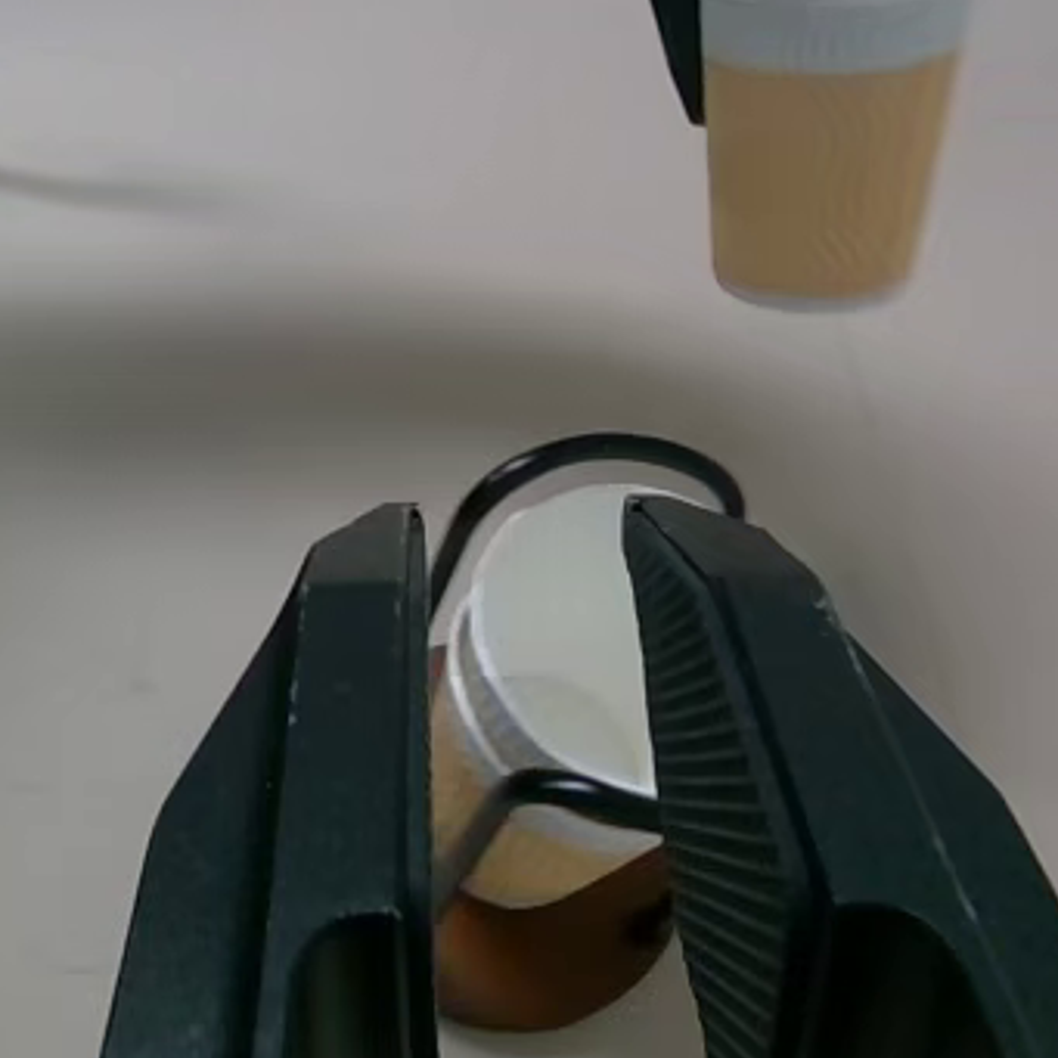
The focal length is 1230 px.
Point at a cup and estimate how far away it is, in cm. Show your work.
Position in the image: (833, 60)
Endpoints: (705, 124), (944, 124)
Size in the image = 944 - 705 = 239 px
Real size ≈ 5.7 cm
Depth = focal length · real size / size in the image = 1230 · 5.7 / 239 = 29.3 cm
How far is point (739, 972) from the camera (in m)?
0.071
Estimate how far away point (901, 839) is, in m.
0.064
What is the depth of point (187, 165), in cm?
46.1
